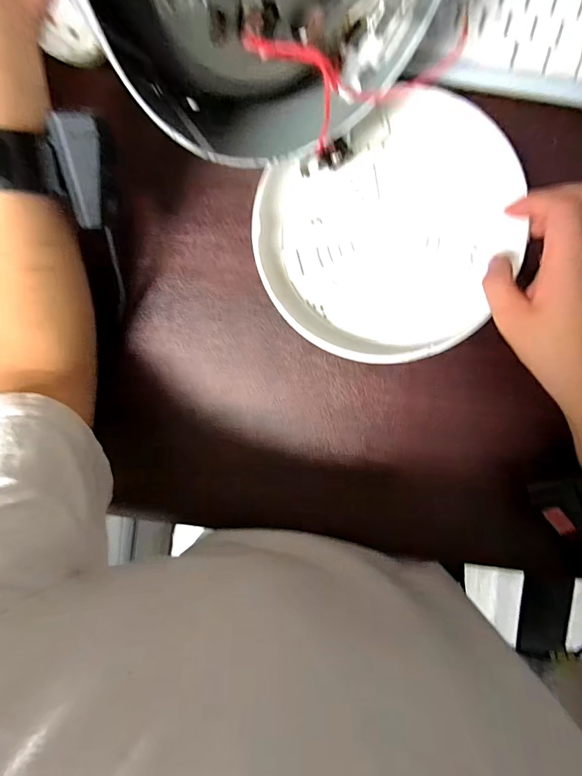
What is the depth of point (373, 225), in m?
0.295
